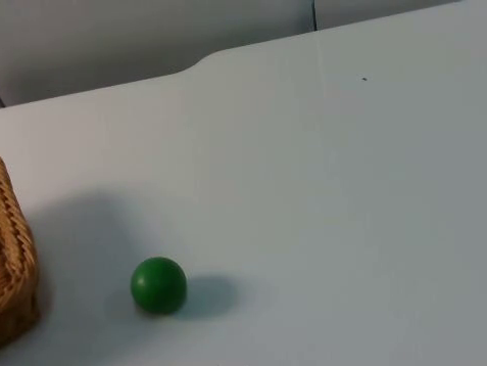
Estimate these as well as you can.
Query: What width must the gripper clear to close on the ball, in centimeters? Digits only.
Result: 4.3
